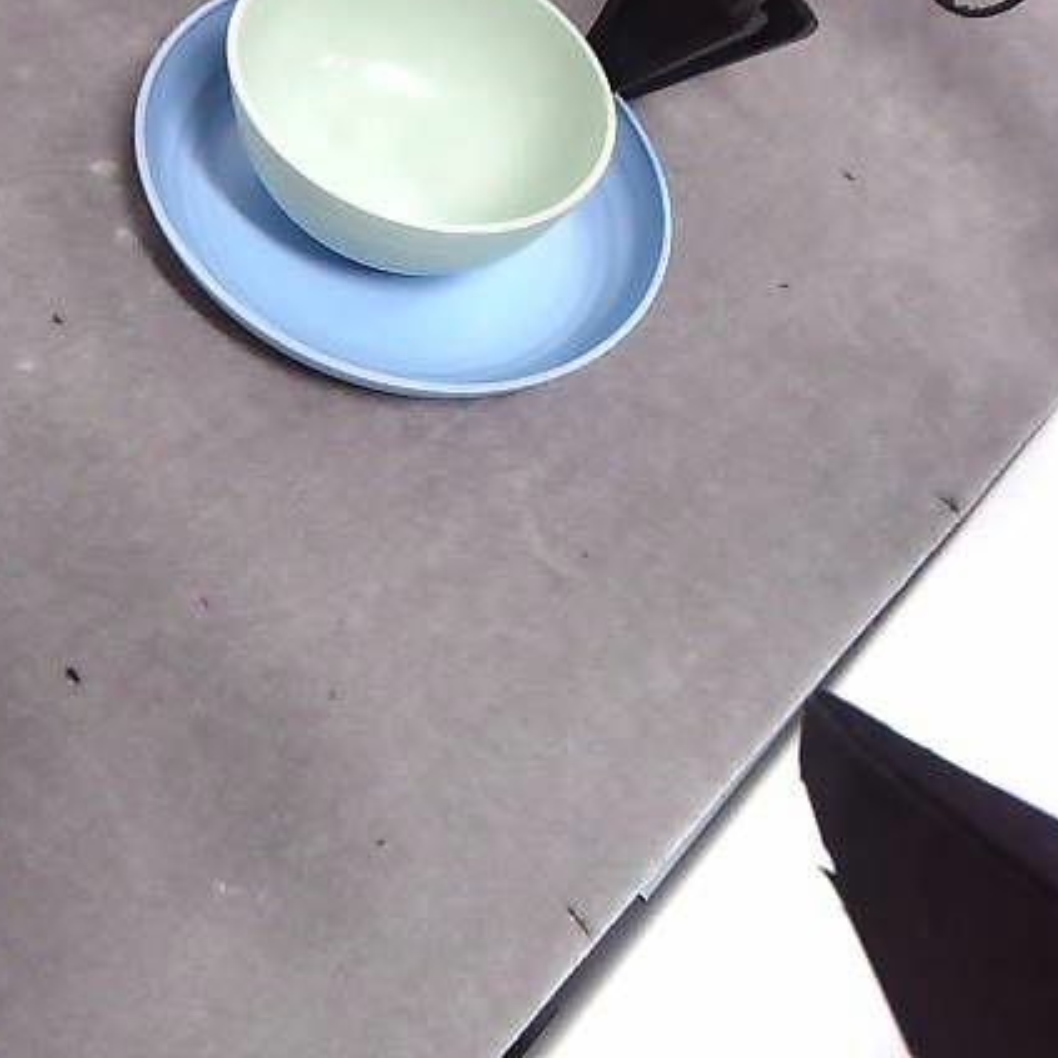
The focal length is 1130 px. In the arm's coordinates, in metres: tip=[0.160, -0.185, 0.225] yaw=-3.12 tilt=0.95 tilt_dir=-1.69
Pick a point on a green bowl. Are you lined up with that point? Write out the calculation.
Green bowl: at (418, 93)
Spot straight below the gripper: (238, 1009)
Gap right in the image ~ 0.045 m
Gap up in the image ~ 0.327 m
Image right, in the arm's axes = (cos(yaw), sin(yaw)) = (cos(-3.12), sin(-3.12)) = (-1.000, -0.022)
Image up, in the arm's axes = (-sin(yaw), cos(yaw)) = (0.022, -1.000)
Move = gap right * image right + gap up * image up = 0.045 * (-1.000, -0.022) + 0.327 * (0.022, -1.000) = (-0.038, -0.328) m
Goal = tip + move = (0.160, -0.185) + (-0.038, -0.328) = (0.122, -0.513) m
Length of the move = sqrt((-0.038)**2 + (-0.328)**2) = 0.330 m
Lined up (within 0.02 m)? 0.330 >= 0.02, so no
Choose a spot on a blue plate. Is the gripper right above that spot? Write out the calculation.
Blue plate: at (531, 308)
Spot straight below the gripper: (238, 1009)
Gap right in the image ~ 0.090 m
Gap up in the image ~ 0.235 m
Image right, in the arm's axes = (cos(yaw), sin(yaw)) = (cos(-3.12), sin(-3.12)) = (-1.000, -0.022)
Image up, in the arm's axes = (-sin(yaw), cos(yaw)) = (0.022, -1.000)
Move = gap right * image right + gap up * image up = 0.090 * (-1.000, -0.022) + 0.235 * (0.022, -1.000) = (-0.085, -0.237) m
Goal = tip + move = (0.160, -0.185) + (-0.085, -0.237) = (0.075, -0.422) m
Length of the move = sqrt((-0.085)**2 + (-0.237)**2) = 0.252 m
Lined up (within 0.02 m)? 0.252 >= 0.02, so no
